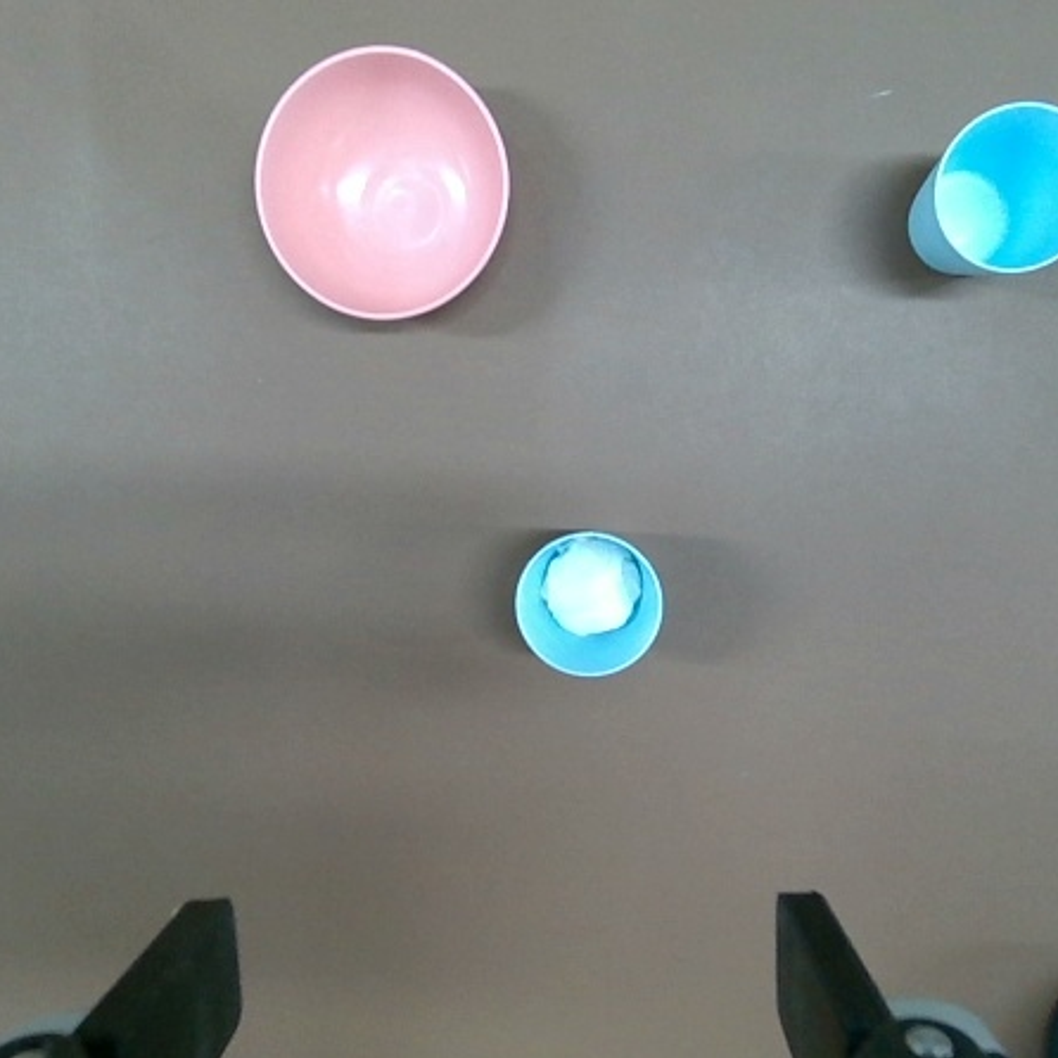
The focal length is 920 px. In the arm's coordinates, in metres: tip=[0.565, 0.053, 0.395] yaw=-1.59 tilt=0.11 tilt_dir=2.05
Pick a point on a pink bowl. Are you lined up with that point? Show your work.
Pink bowl: at (383, 183)
Spot straight below the gripper: (608, 567)
Error right in the image ~ -0.123 m
Error up in the image ~ 0.216 m
Image right, in the arm's axes = (cos(yaw), sin(yaw)) = (cos(-1.59), sin(-1.59)) = (-0.019, -1.000)
Image up, in the arm's axes = (-sin(yaw), cos(yaw)) = (1.000, -0.019)
Move = error right * image right + error up * image up = -0.123 * (-0.019, -1.000) + 0.216 * (1.000, -0.019) = (0.218, 0.119) m
Goal = tip + move = (0.565, 0.053) + (0.218, 0.119) = (0.783, 0.172) m
Distance to move = sqrt(0.218**2 + 0.119**2) = 0.248 m
Lined up (within 0.02 m)? 0.248 >= 0.02, so no
